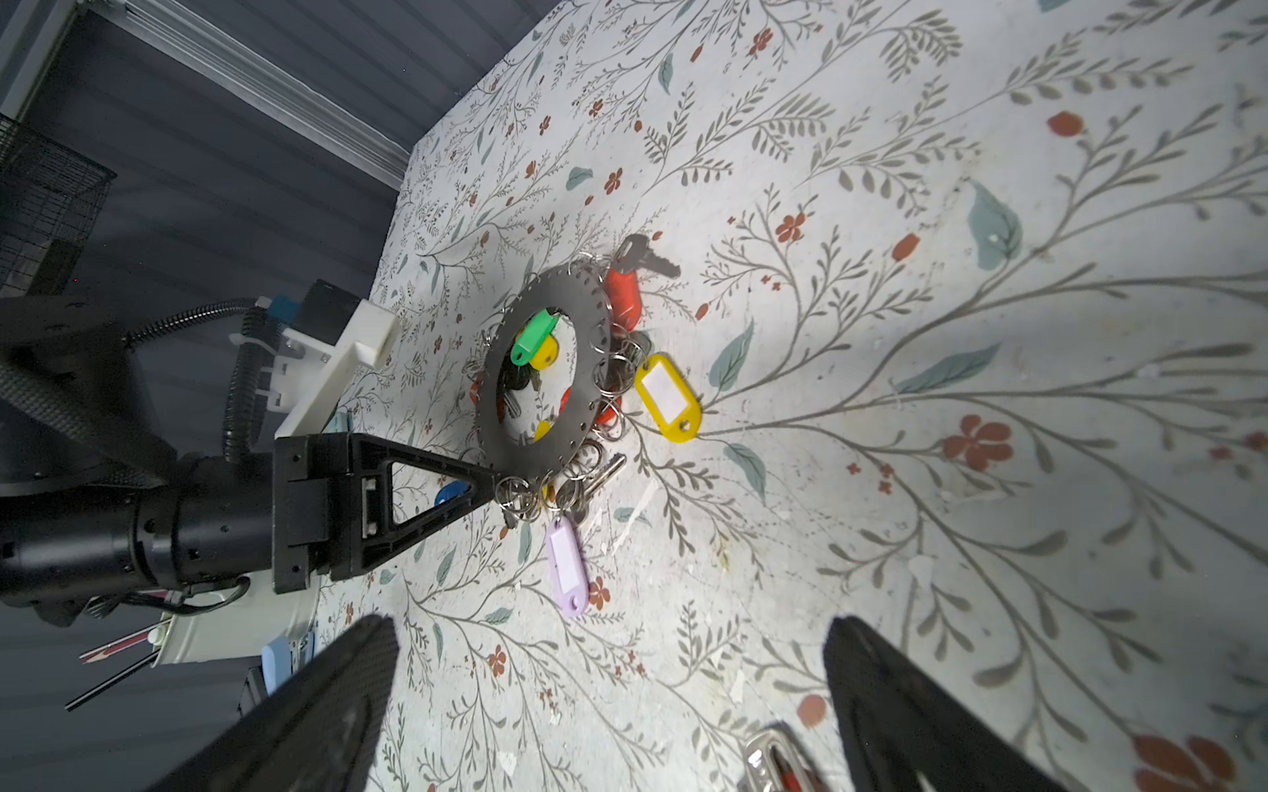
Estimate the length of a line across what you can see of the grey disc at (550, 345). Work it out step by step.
Real size ≈ 13.5 cm
Opposite edges: (521, 476), (568, 266)
Apparent size = sqrt((568 - 521)^2 + (476 - 266)^2) = 215 px
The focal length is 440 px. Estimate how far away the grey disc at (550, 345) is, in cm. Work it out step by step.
Depth = focal length * real size / apparent size = 440 * 13.5 / 215 = 27.6 cm
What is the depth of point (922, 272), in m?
0.15
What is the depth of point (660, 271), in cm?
24.4
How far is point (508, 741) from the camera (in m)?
0.23
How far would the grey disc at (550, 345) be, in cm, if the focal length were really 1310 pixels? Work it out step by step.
Depth = focal length * real size / apparent size = 1310 * 13.5 / 215 = 82.3 cm
